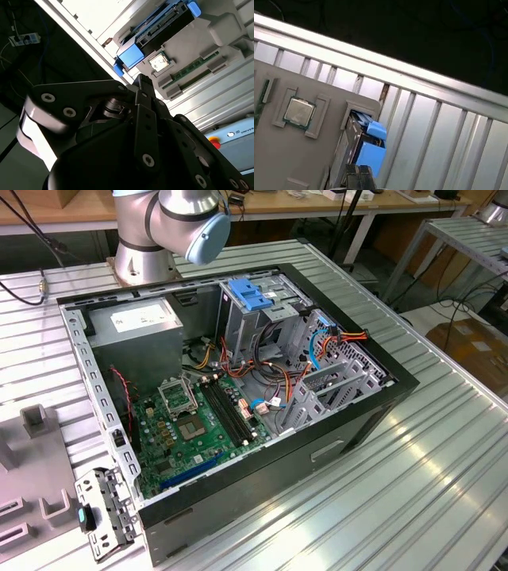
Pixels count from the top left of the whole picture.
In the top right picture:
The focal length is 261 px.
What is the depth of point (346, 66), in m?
0.375
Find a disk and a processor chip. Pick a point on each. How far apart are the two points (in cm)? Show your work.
Disk: pixel (370, 145), depth ≈ 21.3 cm
Processor chip: pixel (299, 111), depth ≈ 35.1 cm
Offset in the image plane ≈ 8.3 cm
Depth offset = 35.1 − 21.3 = 13.8 cm
Straight-line distance = √(offset in the image plane² + depth offset²) = √(8.3² + 13.8²) = 16.1 cm
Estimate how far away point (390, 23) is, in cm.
120.9
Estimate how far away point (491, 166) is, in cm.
37.5
